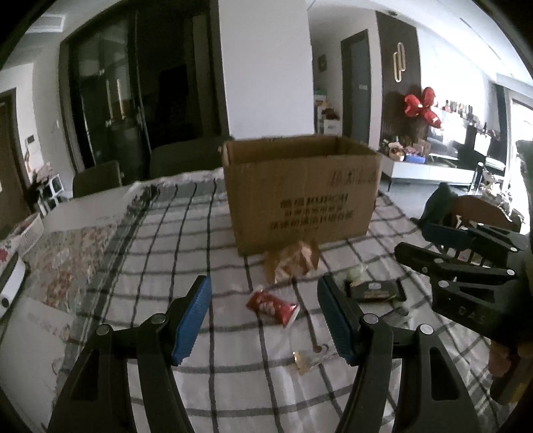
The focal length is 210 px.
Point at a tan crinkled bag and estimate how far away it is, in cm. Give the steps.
Position in the image: (293, 261)
Edge pixels: (264, 271), (320, 253)
Apparent span = sqrt((320 - 264)**2 + (271 - 253)**2) = 59 px
Real span ~ 8.1 cm
Distance from the camera = focal length * real span / apparent span = 210 * 8.1 / 59 = 28.8 cm
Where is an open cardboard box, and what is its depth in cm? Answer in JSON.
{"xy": [301, 193], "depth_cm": 26.4}
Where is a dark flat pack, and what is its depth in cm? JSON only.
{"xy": [375, 291], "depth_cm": 23.0}
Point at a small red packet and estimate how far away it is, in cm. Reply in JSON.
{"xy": [271, 305], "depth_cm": 22.4}
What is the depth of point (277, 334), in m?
0.21
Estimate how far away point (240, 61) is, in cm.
99.6
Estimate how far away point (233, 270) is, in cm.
29.5
